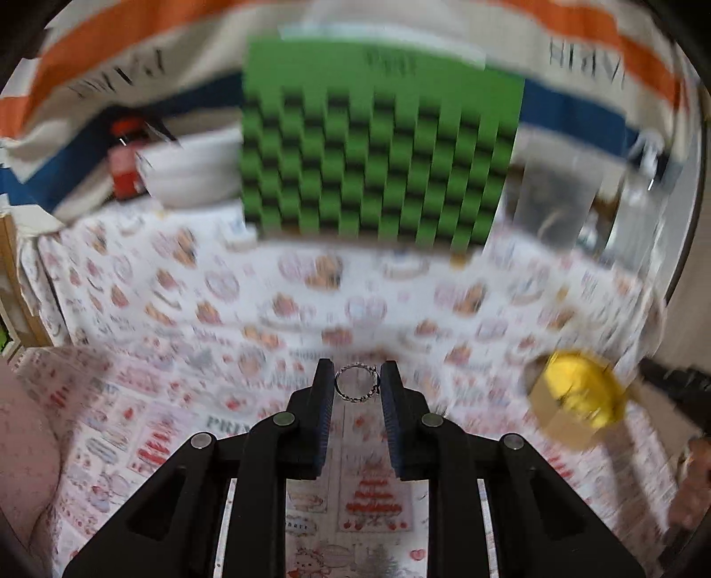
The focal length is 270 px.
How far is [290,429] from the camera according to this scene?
7.5 cm

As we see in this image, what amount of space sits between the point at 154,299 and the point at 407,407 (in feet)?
0.932

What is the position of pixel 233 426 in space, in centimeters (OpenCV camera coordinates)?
(-9.6, 10.3, 18.5)

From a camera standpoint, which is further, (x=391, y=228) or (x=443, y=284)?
(x=443, y=284)

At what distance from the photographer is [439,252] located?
0.681ft

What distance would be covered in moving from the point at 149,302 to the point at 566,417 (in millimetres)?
443

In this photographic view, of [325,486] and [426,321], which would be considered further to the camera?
[426,321]

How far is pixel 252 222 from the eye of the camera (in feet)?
0.571

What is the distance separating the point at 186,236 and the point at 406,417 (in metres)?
0.224

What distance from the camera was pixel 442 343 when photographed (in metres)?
0.262

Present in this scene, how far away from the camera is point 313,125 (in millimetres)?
136

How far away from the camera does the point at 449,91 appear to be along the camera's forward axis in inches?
4.70

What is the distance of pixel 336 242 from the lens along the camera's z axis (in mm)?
205

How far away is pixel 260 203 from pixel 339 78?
0.311 ft

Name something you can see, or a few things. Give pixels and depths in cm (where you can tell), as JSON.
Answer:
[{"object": "white bowl", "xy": [191, 169], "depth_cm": 16.2}, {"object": "small silver beaded ring", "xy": [357, 383]}]

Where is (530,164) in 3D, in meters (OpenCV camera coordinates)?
(0.177, -0.132, 0.207)

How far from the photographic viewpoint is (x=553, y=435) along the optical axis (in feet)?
0.623
